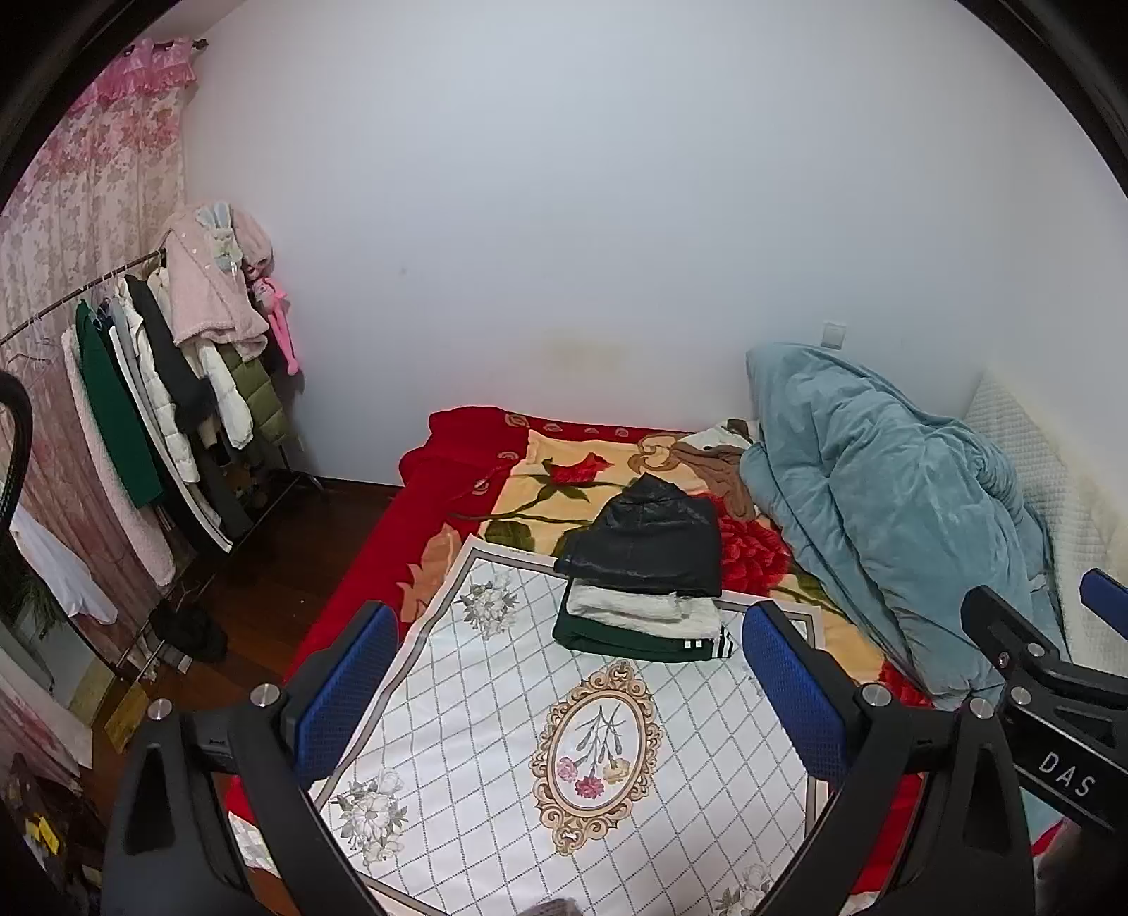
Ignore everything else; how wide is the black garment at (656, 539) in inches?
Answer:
11.1 inches.
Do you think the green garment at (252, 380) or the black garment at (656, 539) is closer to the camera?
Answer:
The black garment.
